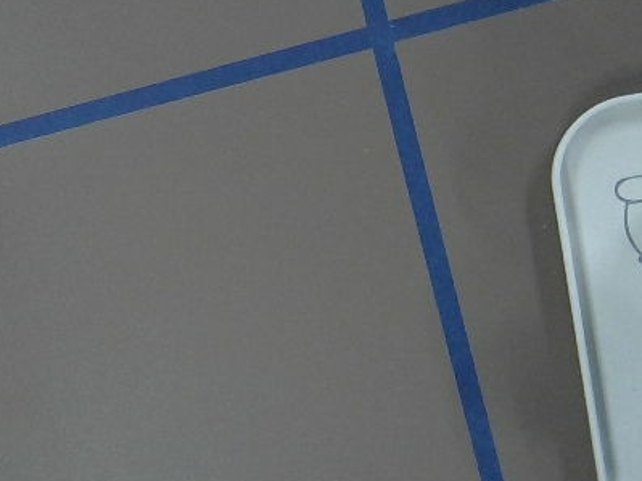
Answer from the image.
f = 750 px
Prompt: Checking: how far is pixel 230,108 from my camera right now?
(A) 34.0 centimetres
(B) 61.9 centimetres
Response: (A) 34.0 centimetres

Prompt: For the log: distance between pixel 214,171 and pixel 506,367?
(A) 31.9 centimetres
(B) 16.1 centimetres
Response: (B) 16.1 centimetres

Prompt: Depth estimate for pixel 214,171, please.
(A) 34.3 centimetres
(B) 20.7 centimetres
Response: (A) 34.3 centimetres

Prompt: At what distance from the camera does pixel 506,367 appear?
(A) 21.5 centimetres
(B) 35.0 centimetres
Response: (B) 35.0 centimetres

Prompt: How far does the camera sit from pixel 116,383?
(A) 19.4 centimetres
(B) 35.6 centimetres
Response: (B) 35.6 centimetres

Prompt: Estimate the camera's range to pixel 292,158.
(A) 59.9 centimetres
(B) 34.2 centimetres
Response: (B) 34.2 centimetres

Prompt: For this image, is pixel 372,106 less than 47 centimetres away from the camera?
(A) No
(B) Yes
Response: (B) Yes

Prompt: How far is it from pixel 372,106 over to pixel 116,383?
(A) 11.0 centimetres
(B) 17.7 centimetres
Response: (B) 17.7 centimetres

